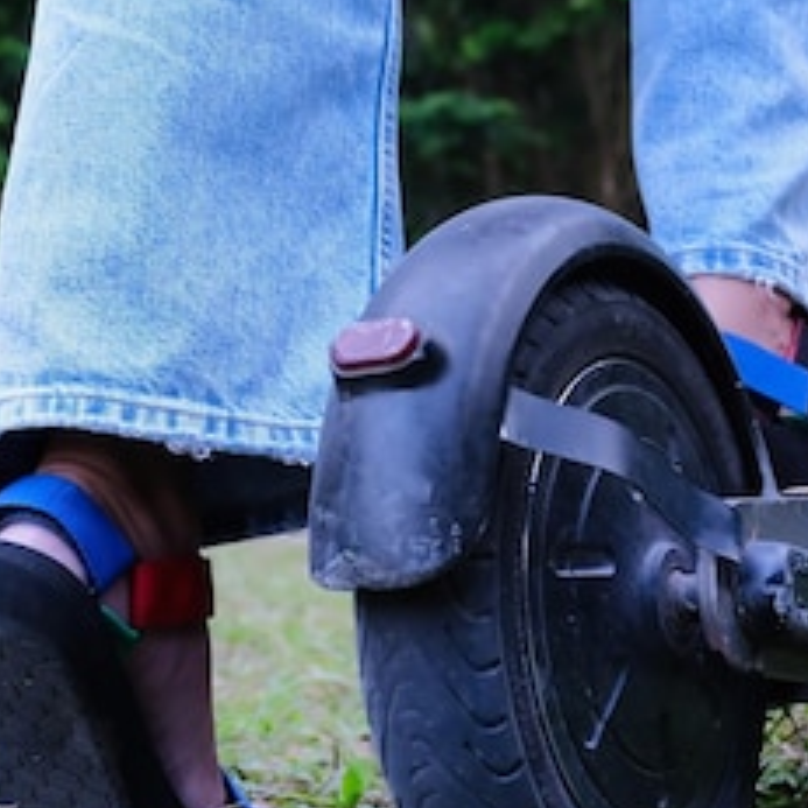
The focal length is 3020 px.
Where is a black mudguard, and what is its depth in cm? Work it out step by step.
Location: (459, 383)
Edge pixels: (309, 564), (613, 215)
Apparent size = sqrt((613 - 309)^2 + (564 - 215)^2) = 463 px
Real size: about 16.7 cm
Depth = focal length * real size / apparent size = 3020 * 16.7 / 463 = 108.9 cm
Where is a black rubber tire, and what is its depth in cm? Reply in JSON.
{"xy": [575, 659], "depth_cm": 111.5}
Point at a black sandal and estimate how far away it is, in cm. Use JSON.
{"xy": [71, 690], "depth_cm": 115.6}
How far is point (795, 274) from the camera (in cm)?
132.5
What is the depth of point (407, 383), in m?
1.09
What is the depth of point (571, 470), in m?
1.12
